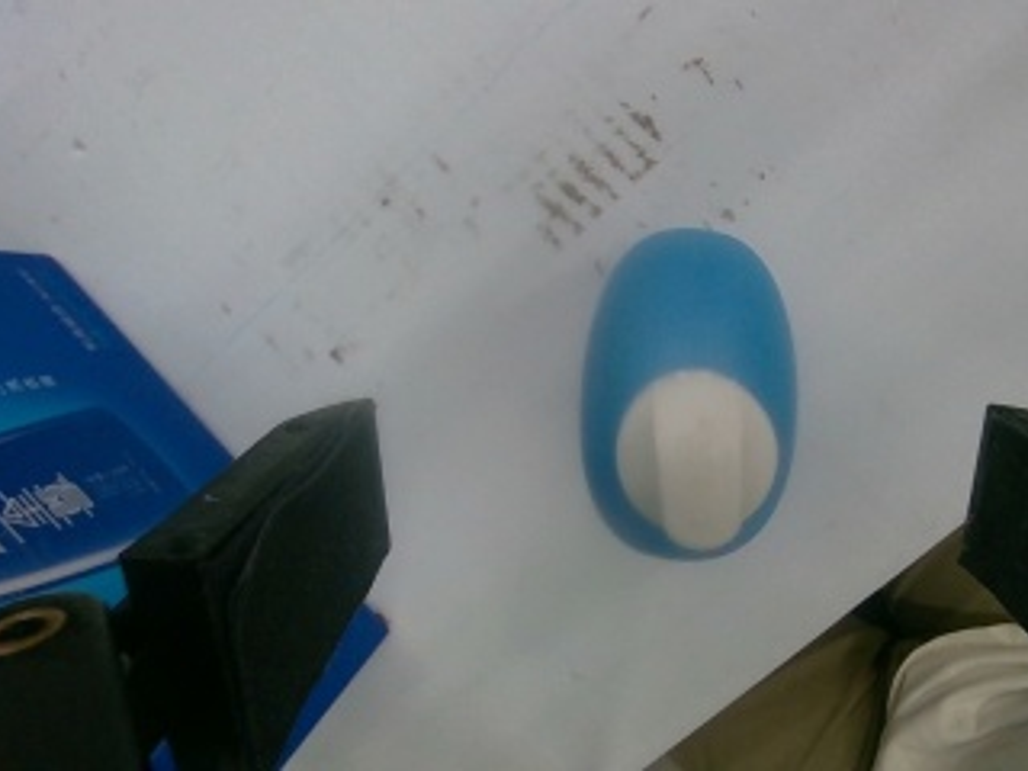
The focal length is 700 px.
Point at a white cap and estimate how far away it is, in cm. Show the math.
Position in the image: (698, 460)
Opposite edges: (633, 403), (760, 507)
Size in pixels = √((760 − 633)² + (507 − 403)²) = 164 px
Actual size ≈ 3.3 cm
Depth = focal length × actual size / size in pixels = 700 × 3.3 / 164 = 14.1 cm
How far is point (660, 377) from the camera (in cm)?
14.5
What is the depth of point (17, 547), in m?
0.222
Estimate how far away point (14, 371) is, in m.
0.268
